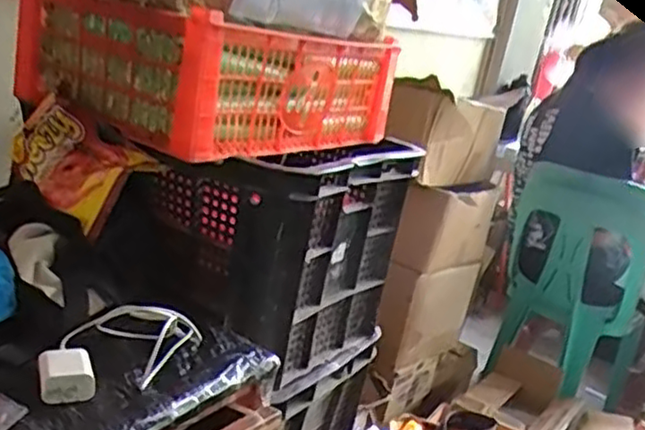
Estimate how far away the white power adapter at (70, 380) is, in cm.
59.2
